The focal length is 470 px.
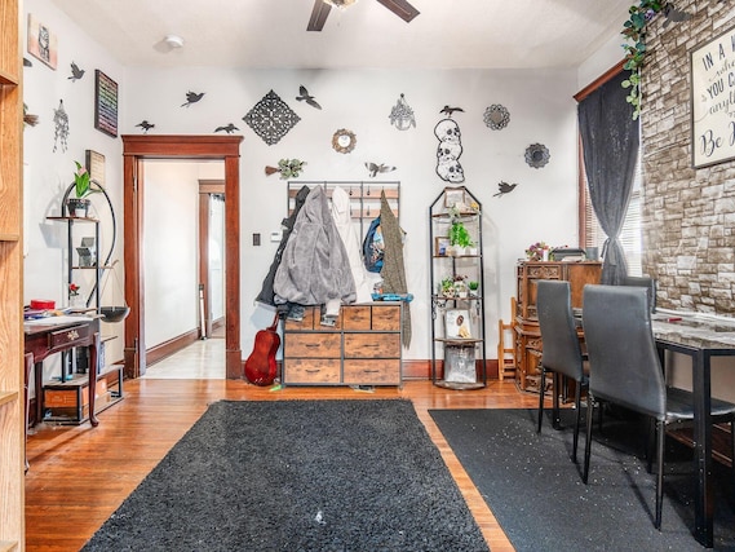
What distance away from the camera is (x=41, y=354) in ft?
8.21

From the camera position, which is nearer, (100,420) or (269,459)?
(269,459)

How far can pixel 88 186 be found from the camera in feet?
10.7

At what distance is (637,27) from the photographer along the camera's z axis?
10.3ft

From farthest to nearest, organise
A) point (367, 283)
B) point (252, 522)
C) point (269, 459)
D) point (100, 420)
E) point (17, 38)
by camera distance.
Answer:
point (367, 283) > point (100, 420) > point (269, 459) > point (252, 522) > point (17, 38)

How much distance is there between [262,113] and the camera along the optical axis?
4190 mm

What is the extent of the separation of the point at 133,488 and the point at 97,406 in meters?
1.35

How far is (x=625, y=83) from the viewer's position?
323 cm

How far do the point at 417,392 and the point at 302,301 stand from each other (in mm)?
1160

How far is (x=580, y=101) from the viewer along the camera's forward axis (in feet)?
13.4

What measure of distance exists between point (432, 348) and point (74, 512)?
9.14ft

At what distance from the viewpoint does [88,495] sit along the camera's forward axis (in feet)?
6.87

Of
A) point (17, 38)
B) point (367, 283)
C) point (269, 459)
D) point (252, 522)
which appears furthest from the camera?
point (367, 283)

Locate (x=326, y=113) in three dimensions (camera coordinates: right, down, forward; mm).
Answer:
(-362, -1435, 4187)

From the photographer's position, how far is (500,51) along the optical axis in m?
3.84

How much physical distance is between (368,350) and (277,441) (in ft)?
4.25

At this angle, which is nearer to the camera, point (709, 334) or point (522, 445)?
point (709, 334)

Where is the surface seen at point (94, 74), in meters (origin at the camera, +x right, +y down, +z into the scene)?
(-2.13, -1.58, 3.76)

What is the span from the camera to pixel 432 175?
419cm

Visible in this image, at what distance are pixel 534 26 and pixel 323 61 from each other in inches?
67.2

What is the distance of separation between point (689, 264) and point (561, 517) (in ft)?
5.74

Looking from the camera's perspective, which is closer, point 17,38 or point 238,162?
point 17,38

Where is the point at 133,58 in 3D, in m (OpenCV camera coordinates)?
(-1.97, -1.83, 4.05)
